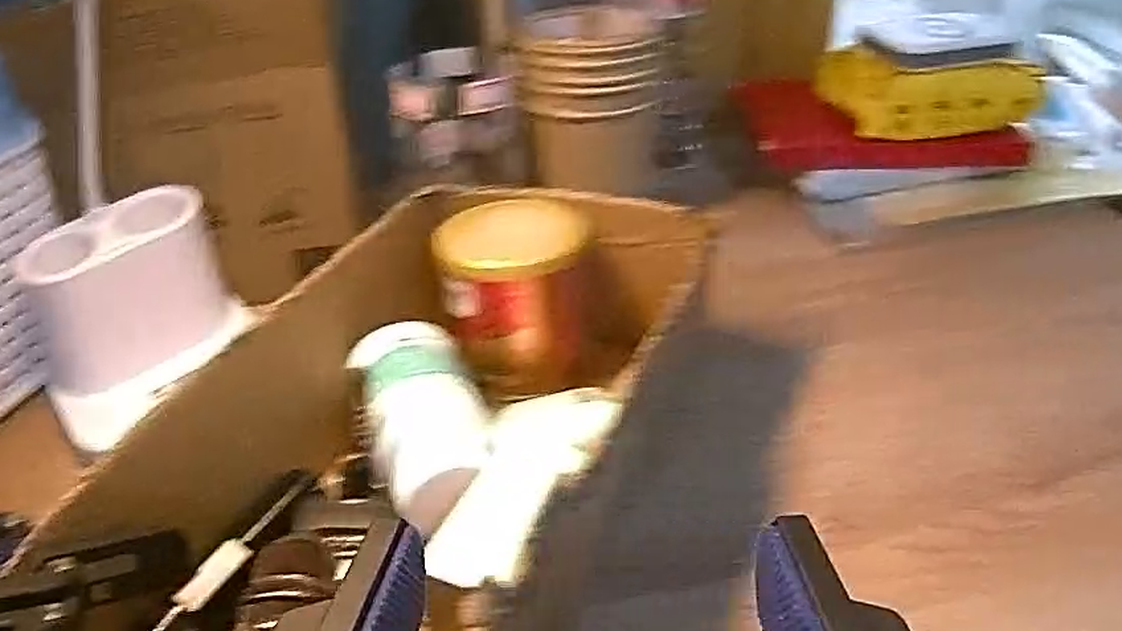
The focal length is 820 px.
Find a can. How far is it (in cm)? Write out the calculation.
Position in the image: (514, 289)
Edge pixels: (447, 312), (591, 279)
Apparent size = √((591 - 447)² + (312 - 279)²) = 148 px
Actual size ≈ 5.6 cm
Depth = focal length · actual size / apparent size = 820 · 5.6 / 148 = 31.0 cm
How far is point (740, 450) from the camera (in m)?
0.303
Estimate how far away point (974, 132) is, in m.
0.460
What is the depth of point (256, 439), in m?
0.260
